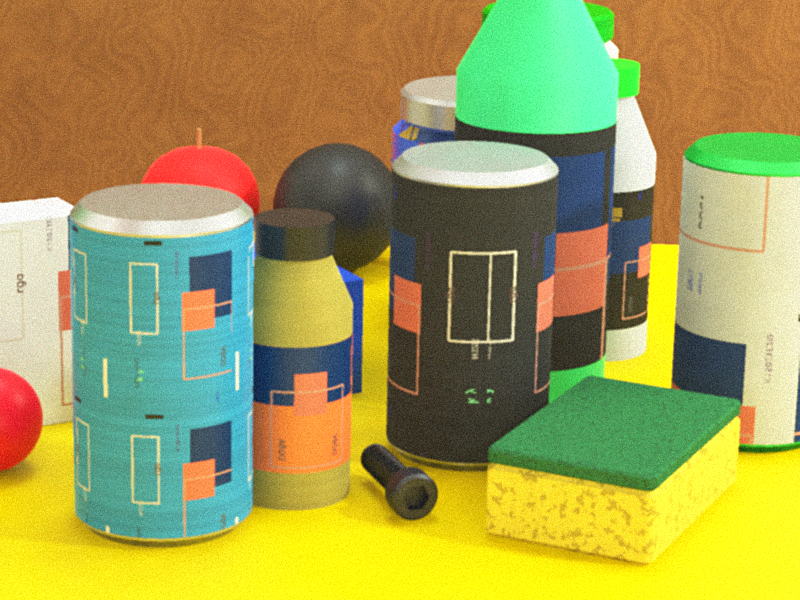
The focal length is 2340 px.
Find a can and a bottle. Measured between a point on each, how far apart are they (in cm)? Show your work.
Can: pixel (162, 362), depth ≈ 82.4 cm
Bottle: pixel (300, 363), depth ≈ 87.0 cm
Gap across the image ≈ 4.7 cm
Depth gap = 87.0 − 82.4 = 4.6 cm
Total distance = √(gap across the image² + depth gap²) = √(4.7² + 4.6²) = 6.6 cm
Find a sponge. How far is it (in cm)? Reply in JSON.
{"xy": [612, 469], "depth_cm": 83.6}
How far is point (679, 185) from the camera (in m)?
1.534
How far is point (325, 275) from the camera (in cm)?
87.2
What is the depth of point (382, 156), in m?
1.537
